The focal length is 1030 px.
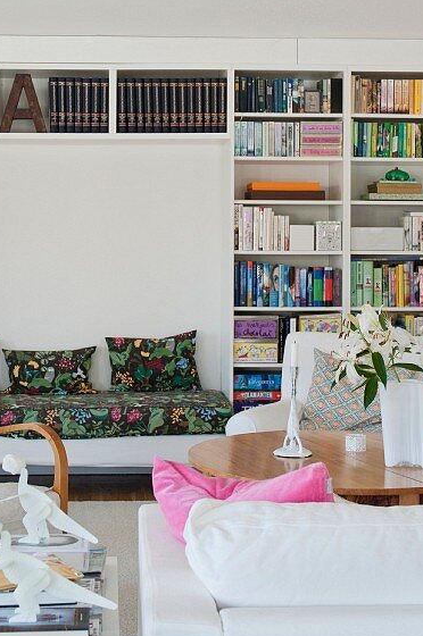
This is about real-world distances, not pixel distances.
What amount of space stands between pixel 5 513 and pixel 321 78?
12.0 feet

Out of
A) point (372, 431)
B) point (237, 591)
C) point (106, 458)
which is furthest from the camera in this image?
point (106, 458)

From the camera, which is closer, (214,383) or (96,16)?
(96,16)

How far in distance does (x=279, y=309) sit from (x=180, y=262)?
2.45 ft

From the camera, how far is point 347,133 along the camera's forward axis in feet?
19.7

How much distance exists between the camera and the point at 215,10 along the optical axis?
5280 millimetres

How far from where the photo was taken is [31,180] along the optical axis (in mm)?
6299

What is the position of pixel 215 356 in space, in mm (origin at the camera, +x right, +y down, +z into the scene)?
(23, 236, 6499)

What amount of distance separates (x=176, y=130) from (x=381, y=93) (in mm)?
1226

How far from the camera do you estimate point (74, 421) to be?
18.7 feet

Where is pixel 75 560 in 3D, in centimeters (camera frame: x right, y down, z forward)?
(-33, 58, 250)

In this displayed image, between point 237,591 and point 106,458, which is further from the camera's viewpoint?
point 106,458

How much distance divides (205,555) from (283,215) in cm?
456

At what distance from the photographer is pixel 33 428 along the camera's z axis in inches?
151

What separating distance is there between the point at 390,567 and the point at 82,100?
4.57 m

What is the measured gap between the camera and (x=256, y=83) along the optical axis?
6.00 metres

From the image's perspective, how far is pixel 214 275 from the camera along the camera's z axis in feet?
21.2

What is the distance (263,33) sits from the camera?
5774mm

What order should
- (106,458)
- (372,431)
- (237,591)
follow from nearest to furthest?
(237,591) < (372,431) < (106,458)

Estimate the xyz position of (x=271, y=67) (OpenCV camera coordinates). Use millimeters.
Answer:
(345, -1445, 5889)

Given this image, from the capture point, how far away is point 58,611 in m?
2.04

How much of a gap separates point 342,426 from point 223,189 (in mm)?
1952
